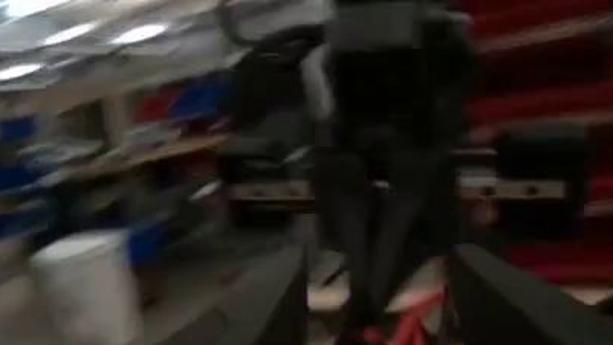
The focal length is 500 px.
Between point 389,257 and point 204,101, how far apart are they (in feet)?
15.78

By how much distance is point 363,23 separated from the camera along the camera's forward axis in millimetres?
234

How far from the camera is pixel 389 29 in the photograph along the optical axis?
22.6 cm

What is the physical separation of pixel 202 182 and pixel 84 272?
1.40 metres

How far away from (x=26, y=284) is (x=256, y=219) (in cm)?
457.6

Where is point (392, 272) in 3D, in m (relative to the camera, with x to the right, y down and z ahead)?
(0.035, 0.041, 0.198)

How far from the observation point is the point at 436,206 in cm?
22.5

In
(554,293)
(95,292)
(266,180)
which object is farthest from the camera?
(95,292)

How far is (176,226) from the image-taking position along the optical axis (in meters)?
4.28

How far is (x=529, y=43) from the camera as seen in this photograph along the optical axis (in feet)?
5.91

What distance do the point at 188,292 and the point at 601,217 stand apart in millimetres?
2640

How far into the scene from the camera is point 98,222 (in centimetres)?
378.2

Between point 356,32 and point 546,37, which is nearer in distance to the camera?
point 356,32

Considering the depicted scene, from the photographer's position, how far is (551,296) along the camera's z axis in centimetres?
7.6

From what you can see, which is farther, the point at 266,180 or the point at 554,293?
the point at 266,180

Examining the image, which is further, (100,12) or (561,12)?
(100,12)

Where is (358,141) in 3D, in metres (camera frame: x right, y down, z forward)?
(0.026, -0.016, 0.248)

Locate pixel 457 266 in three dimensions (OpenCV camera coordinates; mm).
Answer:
(31, 19, 99)

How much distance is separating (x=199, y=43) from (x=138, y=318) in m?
3.51

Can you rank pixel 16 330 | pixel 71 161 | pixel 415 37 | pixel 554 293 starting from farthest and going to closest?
pixel 71 161
pixel 16 330
pixel 415 37
pixel 554 293

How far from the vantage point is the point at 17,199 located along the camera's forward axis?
3.83 metres

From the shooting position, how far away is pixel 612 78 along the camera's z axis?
69.61 inches

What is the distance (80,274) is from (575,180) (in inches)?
111.64
